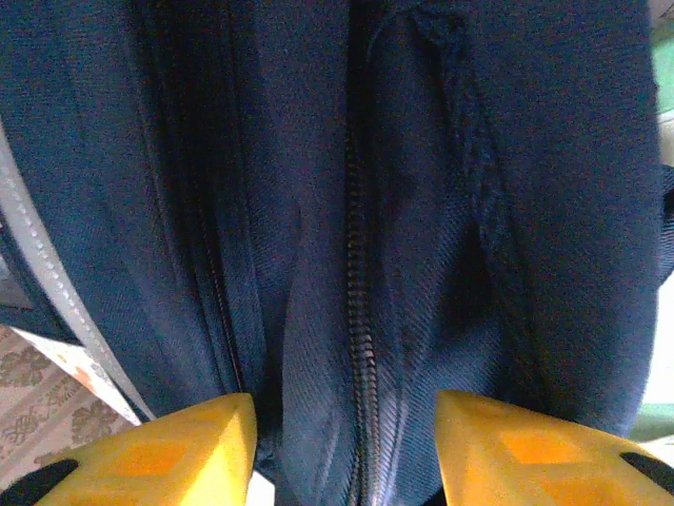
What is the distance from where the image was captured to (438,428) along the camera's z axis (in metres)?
0.085

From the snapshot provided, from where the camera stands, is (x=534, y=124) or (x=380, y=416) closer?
(x=534, y=124)

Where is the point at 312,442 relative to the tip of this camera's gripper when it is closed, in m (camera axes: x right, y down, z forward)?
(-0.008, 0.008, 0.000)

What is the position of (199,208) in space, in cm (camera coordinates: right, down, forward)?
(-3.3, -1.0, 9.6)

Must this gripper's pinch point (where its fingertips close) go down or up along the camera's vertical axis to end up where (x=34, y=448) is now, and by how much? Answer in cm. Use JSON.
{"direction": "down", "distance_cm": 26.0}

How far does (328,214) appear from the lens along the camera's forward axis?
81 mm

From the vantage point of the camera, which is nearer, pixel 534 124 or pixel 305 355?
pixel 534 124

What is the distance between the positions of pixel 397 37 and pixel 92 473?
8.6 centimetres

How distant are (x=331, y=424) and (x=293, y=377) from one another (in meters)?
0.013

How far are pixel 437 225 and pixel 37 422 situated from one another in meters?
0.783

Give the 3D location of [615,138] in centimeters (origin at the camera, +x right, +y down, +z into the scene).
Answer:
(4.1, -1.7, 6.1)

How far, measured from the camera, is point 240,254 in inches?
3.79

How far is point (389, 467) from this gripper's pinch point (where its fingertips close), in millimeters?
19

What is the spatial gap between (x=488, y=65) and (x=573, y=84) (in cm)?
1.4

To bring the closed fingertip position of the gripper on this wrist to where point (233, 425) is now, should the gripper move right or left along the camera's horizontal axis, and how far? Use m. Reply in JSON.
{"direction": "left", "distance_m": 0.021}

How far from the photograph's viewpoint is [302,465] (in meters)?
0.098

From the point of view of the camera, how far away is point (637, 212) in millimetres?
63

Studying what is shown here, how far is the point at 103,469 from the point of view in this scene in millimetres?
61

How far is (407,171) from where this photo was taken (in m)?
0.079

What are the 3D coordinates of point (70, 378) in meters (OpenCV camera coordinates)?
(-0.451, 0.211, 0.679)

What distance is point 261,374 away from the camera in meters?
0.105

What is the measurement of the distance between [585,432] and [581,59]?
2.34 inches

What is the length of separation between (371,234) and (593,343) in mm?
45

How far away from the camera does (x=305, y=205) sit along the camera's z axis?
0.267 ft

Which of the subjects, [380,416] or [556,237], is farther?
[380,416]
